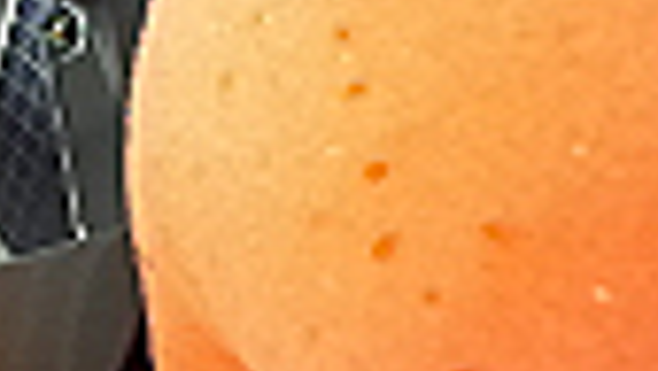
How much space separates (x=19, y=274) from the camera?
19.5 cm

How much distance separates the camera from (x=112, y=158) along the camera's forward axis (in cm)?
63.5

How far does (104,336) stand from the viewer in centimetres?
20.4

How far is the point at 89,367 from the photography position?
196 millimetres

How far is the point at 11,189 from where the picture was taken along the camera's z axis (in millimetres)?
1092
